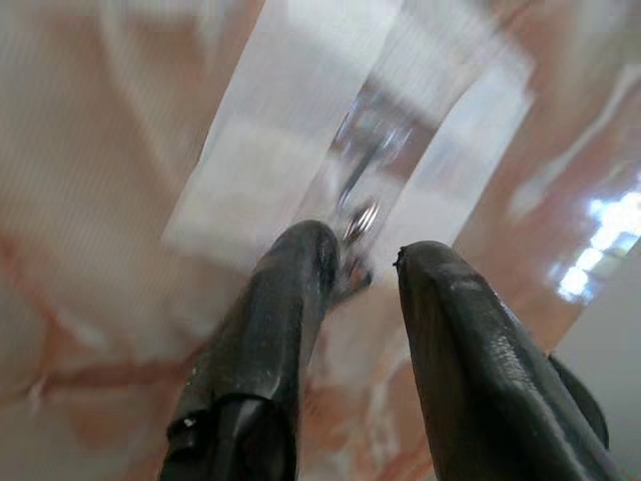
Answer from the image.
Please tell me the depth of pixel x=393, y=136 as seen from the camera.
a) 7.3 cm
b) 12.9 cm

b

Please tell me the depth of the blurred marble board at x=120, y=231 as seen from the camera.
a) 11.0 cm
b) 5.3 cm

a

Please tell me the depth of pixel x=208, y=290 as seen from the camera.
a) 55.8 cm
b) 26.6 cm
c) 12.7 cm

c

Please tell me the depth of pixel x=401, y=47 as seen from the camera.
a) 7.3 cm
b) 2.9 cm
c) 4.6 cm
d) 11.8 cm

d

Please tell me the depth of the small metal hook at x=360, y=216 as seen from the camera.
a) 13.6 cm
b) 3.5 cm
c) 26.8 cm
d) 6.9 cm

a

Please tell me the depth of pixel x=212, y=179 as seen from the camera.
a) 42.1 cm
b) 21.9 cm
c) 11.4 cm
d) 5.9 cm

c

